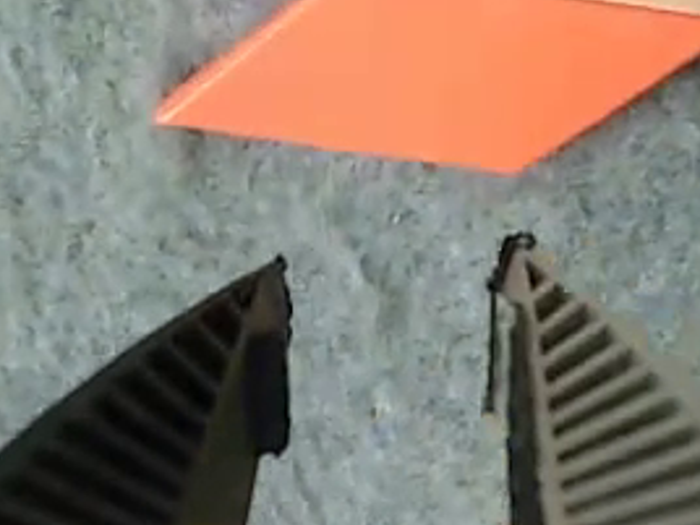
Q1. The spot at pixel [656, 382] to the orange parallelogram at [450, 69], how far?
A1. 5.4 cm

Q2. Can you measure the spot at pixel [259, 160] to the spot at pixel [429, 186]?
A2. 2.4 cm

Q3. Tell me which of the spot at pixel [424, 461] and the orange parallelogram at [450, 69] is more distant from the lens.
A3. the spot at pixel [424, 461]

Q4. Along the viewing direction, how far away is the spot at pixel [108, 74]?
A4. 16.2 cm

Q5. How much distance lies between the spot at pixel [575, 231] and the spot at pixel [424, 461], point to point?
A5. 4.6 cm

